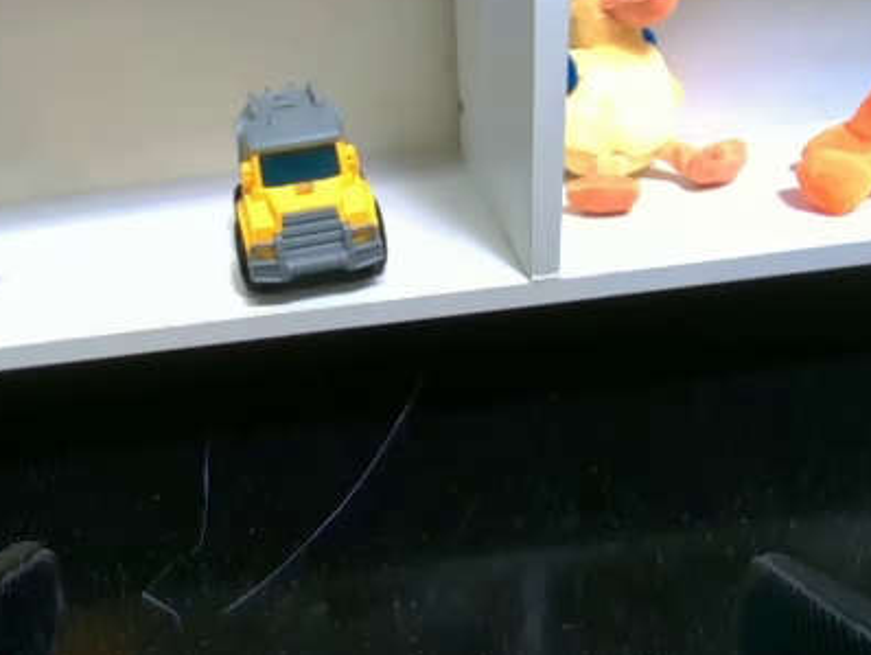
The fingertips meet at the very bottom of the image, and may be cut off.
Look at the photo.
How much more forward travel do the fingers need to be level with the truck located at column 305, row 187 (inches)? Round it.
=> 9 inches or so.
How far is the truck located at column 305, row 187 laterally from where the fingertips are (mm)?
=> From here, 35 millimeters left.
